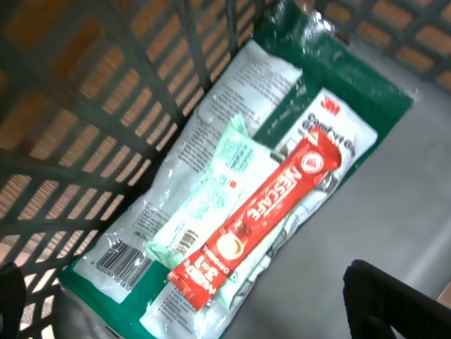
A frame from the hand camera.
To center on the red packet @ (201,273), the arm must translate right.
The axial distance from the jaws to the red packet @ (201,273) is 3.7 in.
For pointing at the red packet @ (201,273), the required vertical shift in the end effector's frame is down.
